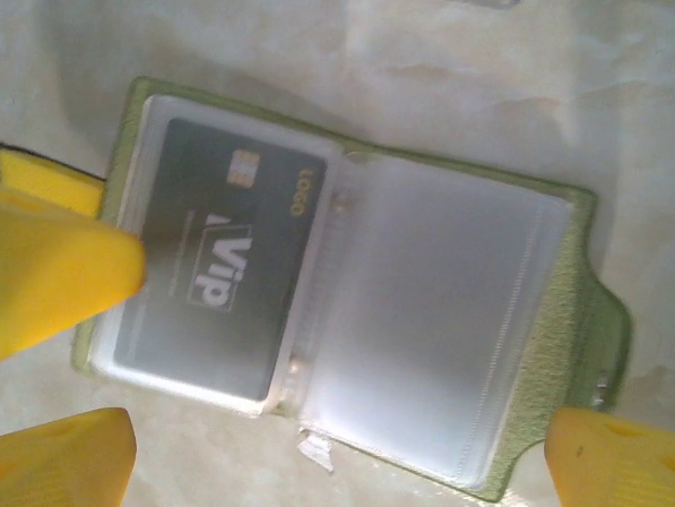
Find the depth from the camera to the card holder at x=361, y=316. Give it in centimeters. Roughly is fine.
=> roughly 15 cm
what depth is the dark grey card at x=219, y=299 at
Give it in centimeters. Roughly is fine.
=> roughly 15 cm
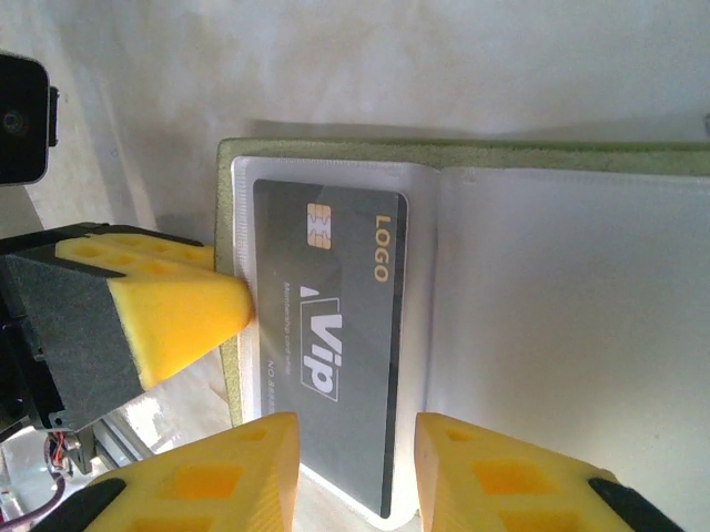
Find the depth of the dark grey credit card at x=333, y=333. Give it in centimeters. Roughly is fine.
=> roughly 12 cm
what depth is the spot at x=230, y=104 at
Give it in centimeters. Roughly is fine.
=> roughly 15 cm
